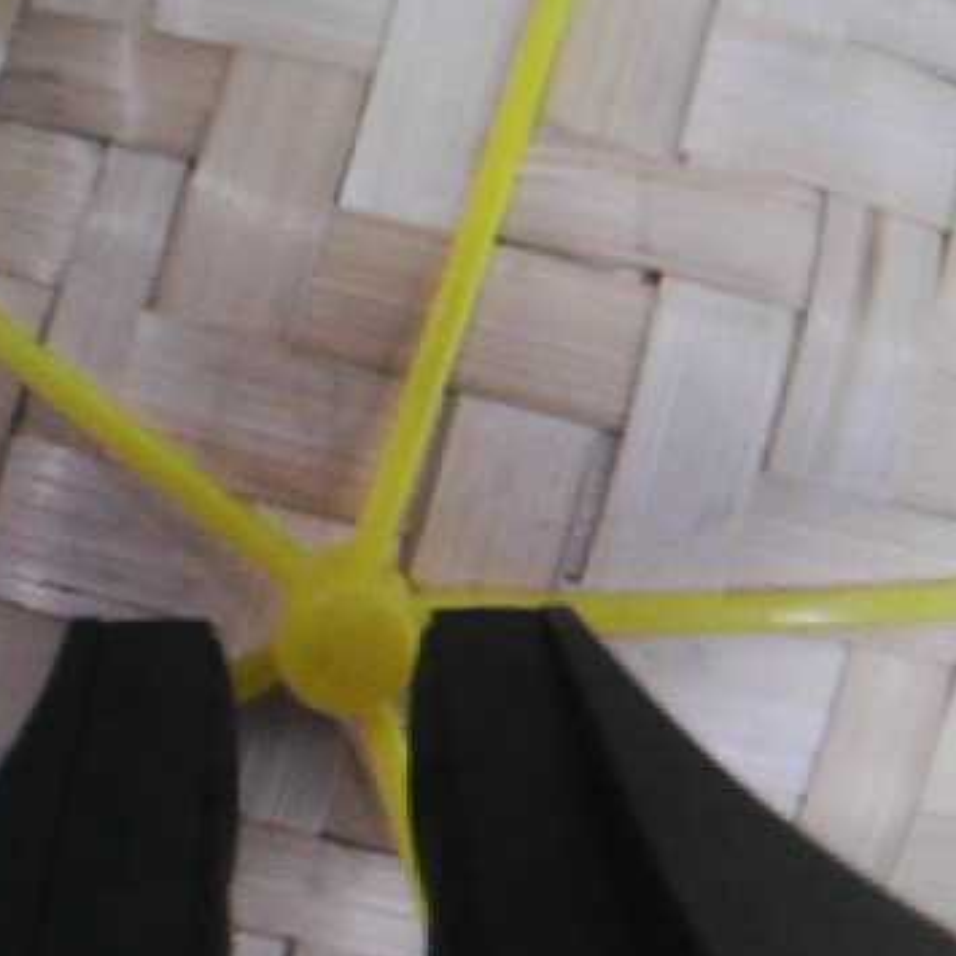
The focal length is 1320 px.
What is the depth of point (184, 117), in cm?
14.4
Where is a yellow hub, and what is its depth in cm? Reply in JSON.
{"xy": [351, 628], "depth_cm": 13.4}
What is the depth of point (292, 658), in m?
0.135
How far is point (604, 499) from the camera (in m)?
0.141
